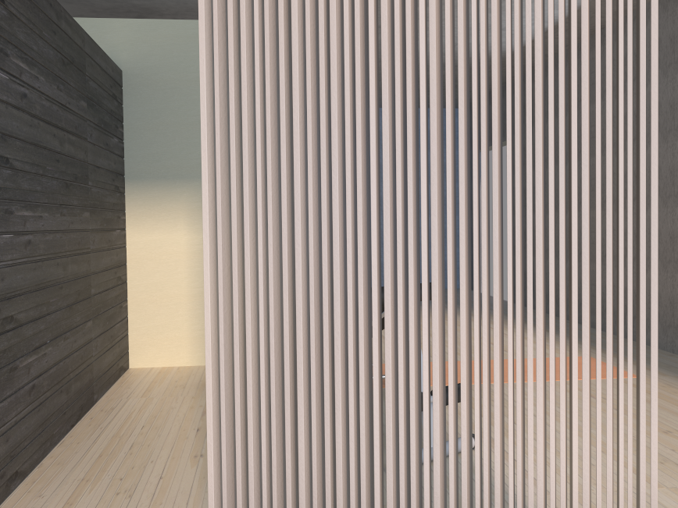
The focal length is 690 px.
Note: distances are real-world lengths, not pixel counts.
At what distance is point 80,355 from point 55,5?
179cm

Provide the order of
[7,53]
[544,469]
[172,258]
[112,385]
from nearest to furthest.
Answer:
[544,469]
[7,53]
[112,385]
[172,258]

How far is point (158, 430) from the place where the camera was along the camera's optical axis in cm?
351

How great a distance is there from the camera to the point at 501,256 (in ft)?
5.52

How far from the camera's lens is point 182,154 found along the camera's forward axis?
502 cm

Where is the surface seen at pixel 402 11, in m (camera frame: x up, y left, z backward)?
(0.57, -0.15, -1.63)

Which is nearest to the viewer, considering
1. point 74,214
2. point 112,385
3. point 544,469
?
point 544,469

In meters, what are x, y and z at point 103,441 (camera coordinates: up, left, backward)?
(-0.90, 1.13, -3.34)

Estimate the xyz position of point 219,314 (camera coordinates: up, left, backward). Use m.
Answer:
(-0.14, 0.27, -1.59)

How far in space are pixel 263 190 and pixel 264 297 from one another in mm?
247

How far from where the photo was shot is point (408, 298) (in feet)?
5.37

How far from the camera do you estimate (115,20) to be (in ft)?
16.2

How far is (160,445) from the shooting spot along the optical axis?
3.26 m

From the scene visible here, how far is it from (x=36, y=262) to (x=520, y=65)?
2.29 metres

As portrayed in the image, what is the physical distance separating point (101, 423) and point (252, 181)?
2.53m

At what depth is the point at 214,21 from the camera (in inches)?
61.5

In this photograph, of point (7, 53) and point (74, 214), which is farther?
point (74, 214)

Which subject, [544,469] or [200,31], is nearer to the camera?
[200,31]

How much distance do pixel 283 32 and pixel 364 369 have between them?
2.63ft

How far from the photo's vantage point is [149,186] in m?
5.01

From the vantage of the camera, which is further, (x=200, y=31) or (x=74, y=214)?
(x=74, y=214)

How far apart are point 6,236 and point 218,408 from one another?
5.02 feet

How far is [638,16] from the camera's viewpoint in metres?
1.69
